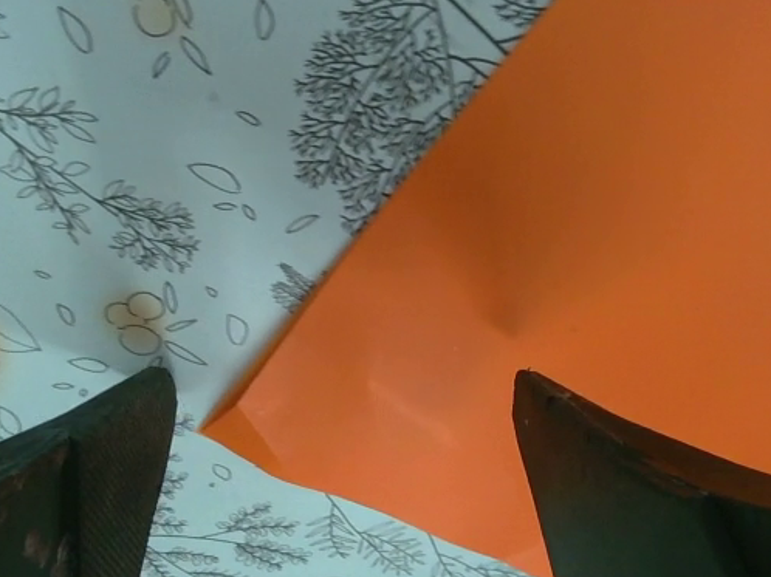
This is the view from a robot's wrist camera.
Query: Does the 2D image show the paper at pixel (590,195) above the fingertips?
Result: yes
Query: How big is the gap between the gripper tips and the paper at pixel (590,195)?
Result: 73 millimeters
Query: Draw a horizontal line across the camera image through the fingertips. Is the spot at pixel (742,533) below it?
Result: yes
